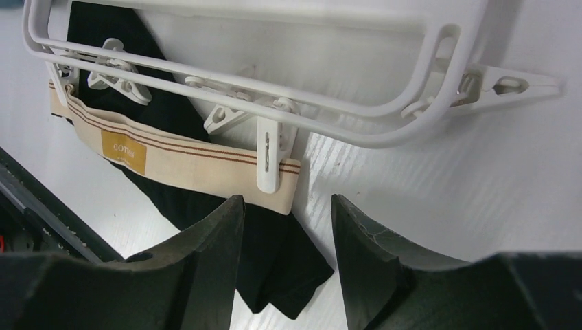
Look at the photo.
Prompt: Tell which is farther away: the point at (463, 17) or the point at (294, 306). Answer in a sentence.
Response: Of the point at (463, 17) and the point at (294, 306), the one with the larger depth is the point at (294, 306).

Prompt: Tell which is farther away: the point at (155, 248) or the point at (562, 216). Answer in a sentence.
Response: Of the point at (155, 248) and the point at (562, 216), the one with the larger depth is the point at (562, 216).

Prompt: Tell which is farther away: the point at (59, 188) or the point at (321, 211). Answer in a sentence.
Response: Of the point at (59, 188) and the point at (321, 211), the one with the larger depth is the point at (59, 188).

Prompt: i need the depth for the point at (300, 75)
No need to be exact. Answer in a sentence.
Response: The distance from the camera to the point at (300, 75) comes out to 18cm.

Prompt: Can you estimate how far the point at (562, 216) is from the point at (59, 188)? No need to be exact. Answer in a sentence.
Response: The point at (59, 188) and the point at (562, 216) are 43cm apart.

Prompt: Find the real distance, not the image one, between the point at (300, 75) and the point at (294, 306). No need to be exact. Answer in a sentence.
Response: As the crow flies, the point at (300, 75) to the point at (294, 306) is 14cm.

